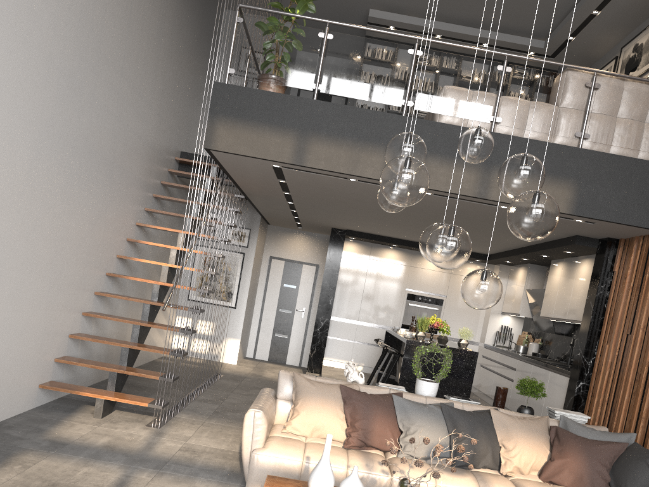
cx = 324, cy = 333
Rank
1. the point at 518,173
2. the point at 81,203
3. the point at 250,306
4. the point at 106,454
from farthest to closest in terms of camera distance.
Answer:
the point at 250,306
the point at 81,203
the point at 106,454
the point at 518,173

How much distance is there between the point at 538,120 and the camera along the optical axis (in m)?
5.12

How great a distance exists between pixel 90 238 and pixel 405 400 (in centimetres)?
367

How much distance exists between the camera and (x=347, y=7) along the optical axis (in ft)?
28.3

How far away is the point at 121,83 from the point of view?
5.86m

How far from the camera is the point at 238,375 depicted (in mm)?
8878

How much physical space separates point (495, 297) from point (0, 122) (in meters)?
3.64

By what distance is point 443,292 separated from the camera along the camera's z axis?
32.4 feet

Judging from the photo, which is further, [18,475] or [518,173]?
[18,475]

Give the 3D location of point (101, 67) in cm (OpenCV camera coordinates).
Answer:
(-215, -257, 536)

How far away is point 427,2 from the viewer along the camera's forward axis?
810 centimetres

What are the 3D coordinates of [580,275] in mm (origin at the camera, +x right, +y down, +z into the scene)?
(3161, -719, 6841)

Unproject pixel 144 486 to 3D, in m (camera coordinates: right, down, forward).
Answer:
(-1.25, 1.06, 3.87)

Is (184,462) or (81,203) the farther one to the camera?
(81,203)

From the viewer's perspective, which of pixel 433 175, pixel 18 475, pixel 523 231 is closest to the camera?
pixel 523 231

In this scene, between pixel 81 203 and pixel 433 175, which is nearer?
pixel 433 175

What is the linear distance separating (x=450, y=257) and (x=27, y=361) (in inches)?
156

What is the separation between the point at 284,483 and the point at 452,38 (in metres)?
7.90

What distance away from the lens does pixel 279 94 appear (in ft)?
16.5

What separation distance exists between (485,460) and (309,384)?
153 cm

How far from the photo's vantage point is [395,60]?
508cm

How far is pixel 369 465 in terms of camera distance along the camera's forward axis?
13.2 feet

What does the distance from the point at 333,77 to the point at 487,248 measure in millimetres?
4422
